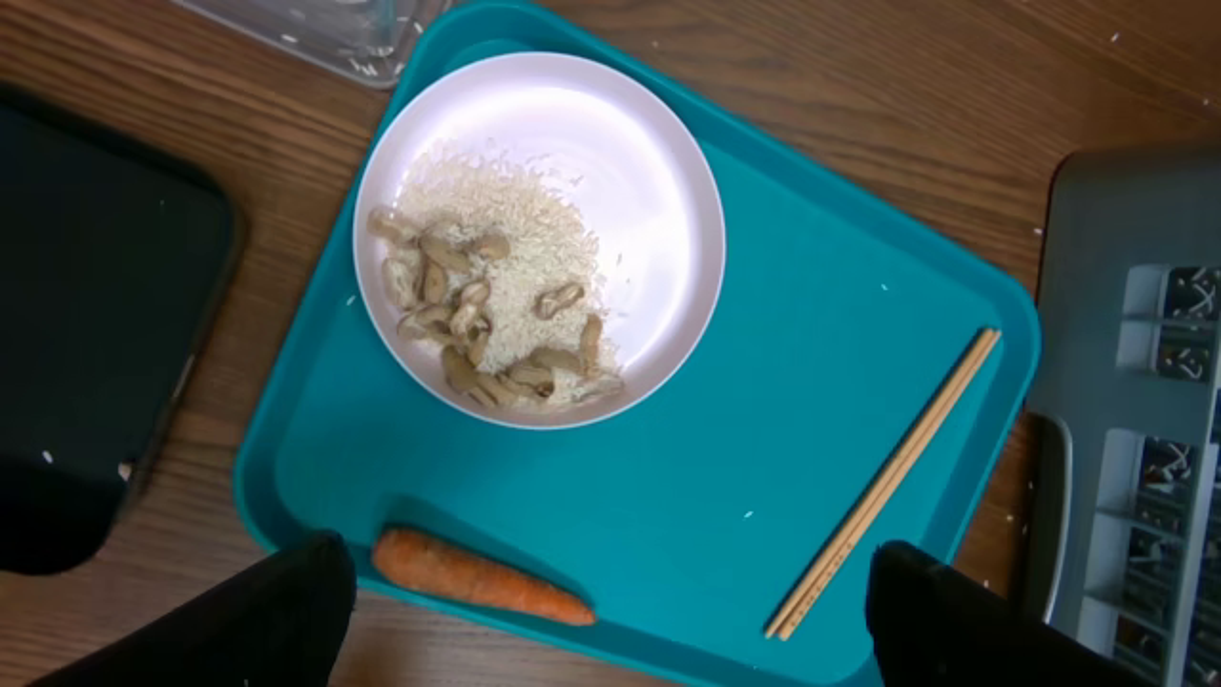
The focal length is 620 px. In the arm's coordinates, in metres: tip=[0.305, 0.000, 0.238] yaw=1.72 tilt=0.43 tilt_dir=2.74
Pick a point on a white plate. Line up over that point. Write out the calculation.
White plate: at (548, 104)
Going straight down, the gripper lands at: (504, 372)
Gap right in the picture ≈ 0.023 m
Gap up in the picture ≈ 0.136 m
Picture right, in the arm's axes = (cos(yaw), sin(yaw)) = (cos(1.72), sin(1.72)) = (-0.149, 0.989)
Picture up, in the arm's axes = (-sin(yaw), cos(yaw)) = (-0.989, -0.149)
Move = gap right × picture right + gap up × picture up = 0.023 × (-0.149, 0.989) + 0.136 × (-0.989, -0.149) = (-0.138, 0.002) m
Goal = tip + move = (0.305, 0.000) + (-0.138, 0.002) = (0.167, 0.002) m
Distance to move = √((-0.138)² + 0.002²) = 0.138 m
Already lined up (within 0.02 m)? 0.138 ≥ 0.02, so no
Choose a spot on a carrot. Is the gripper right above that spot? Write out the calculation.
Carrot: at (434, 569)
Going straight down, the gripper lands at: (504, 372)
Gap right in the picture ≈ -0.035 m
Gap up in the picture ≈ -0.097 m
Picture right, in the arm's axes = (cos(yaw), sin(yaw)) = (cos(1.72), sin(1.72)) = (-0.149, 0.989)
Picture up, in the arm's axes = (-sin(yaw), cos(yaw)) = (-0.989, -0.149)
Move = gap right × picture right + gap up × picture up = -0.035 × (-0.149, 0.989) + (-0.097) × (-0.989, -0.149) = (0.101, -0.020) m
Goal = tip + move = (0.305, 0.000) + (0.101, -0.020) = (0.406, -0.020) m
Distance to move = √(0.101² + (-0.020)²) = 0.103 m
Lined up (within 0.02 m)? 0.103 ≥ 0.02, so no
